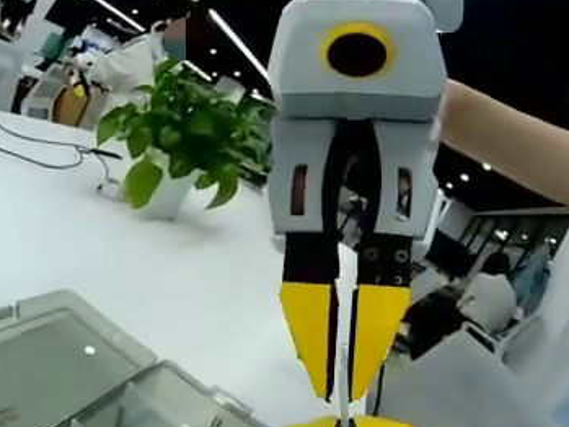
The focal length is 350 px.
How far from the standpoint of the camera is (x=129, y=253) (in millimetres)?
467

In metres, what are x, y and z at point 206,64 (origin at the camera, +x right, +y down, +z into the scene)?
(-1.346, -2.462, 5.202)

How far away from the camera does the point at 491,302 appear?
6.683ft

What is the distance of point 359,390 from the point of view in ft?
0.370

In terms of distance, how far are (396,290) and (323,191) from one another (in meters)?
0.054

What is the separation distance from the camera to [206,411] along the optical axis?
21.8 cm

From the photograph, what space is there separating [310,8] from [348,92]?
43 millimetres

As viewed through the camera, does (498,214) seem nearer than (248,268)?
No

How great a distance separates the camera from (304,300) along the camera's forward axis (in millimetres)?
129

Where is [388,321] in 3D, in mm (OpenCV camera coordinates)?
(38, 40, 119)

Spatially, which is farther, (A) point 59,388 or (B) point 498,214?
(B) point 498,214

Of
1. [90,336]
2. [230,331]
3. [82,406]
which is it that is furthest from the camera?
[230,331]

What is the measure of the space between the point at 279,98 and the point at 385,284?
0.094 m

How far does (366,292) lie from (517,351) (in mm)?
2624

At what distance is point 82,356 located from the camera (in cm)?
21.1

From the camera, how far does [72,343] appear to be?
8.58 inches

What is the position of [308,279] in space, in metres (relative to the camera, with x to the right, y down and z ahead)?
(0.009, 0.026, 0.132)

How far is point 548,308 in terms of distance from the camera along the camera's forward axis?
1.861 m

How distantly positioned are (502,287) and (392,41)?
2.532m

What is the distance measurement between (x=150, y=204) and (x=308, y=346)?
0.572 metres

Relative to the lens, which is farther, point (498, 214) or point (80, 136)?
point (498, 214)

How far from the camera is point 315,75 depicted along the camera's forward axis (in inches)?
5.27

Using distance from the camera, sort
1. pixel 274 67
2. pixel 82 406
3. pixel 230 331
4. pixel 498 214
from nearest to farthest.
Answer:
pixel 274 67
pixel 82 406
pixel 230 331
pixel 498 214
